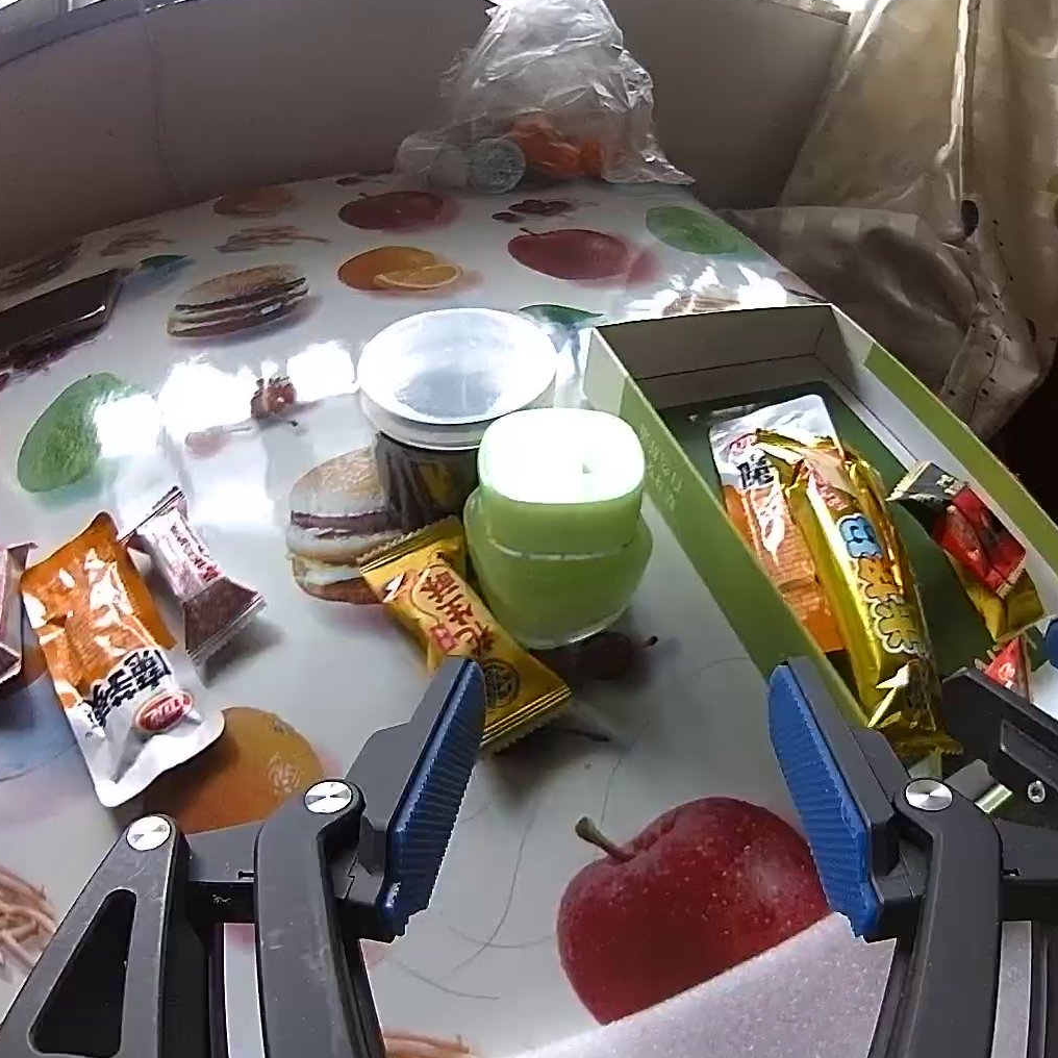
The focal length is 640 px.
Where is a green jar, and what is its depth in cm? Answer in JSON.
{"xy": [558, 527], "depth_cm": 16.9}
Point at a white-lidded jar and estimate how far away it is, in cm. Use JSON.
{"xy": [453, 377], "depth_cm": 20.4}
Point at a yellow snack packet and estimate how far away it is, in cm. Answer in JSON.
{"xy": [459, 623], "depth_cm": 18.8}
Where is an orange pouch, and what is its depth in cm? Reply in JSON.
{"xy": [104, 643], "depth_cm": 16.6}
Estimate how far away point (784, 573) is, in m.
0.231
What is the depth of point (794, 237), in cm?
64.1
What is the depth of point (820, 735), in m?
0.092
